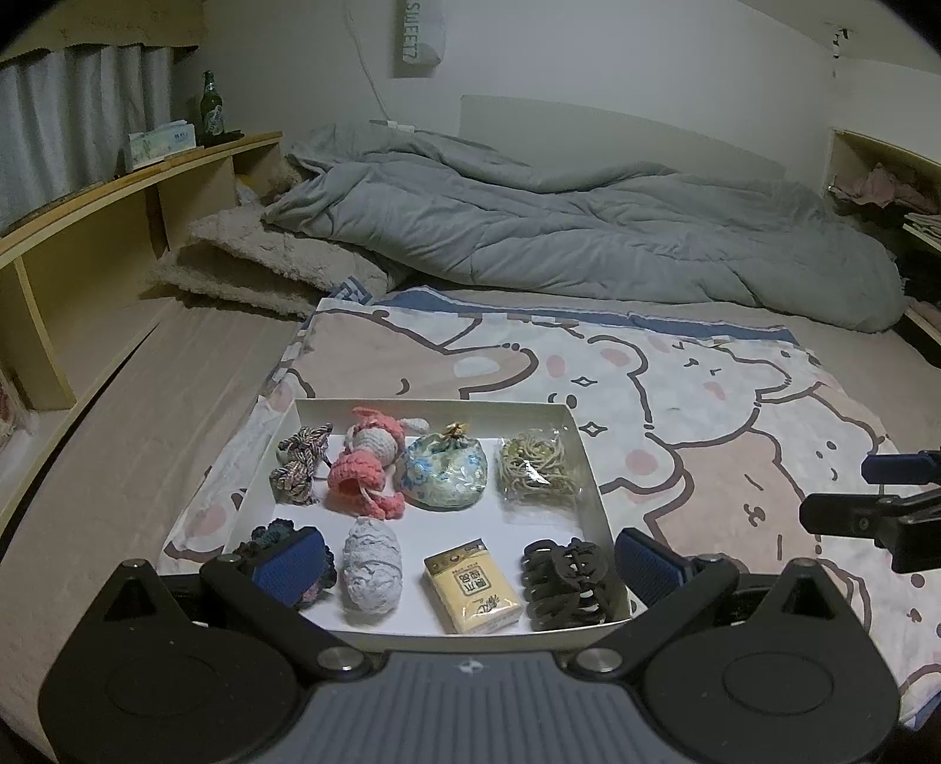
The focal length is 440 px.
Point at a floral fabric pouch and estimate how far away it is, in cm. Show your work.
Position in the image: (447, 476)
Edge pixels: (399, 490), (485, 455)
Size in the image = √((485 − 399)² + (490 − 455)²) = 93 px
Actual size ≈ 9.2 cm
Distance = focal length × actual size ÷ size in the image = 440 × 9.2 ÷ 93 = 43.5 cm
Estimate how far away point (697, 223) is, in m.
0.925
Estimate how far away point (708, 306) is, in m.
0.860
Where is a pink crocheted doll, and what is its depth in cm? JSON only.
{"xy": [365, 471], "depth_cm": 38.6}
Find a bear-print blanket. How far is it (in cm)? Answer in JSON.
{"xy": [677, 412], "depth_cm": 55.9}
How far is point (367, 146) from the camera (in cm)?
86.9
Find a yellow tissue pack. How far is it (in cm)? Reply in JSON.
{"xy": [474, 588], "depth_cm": 32.4}
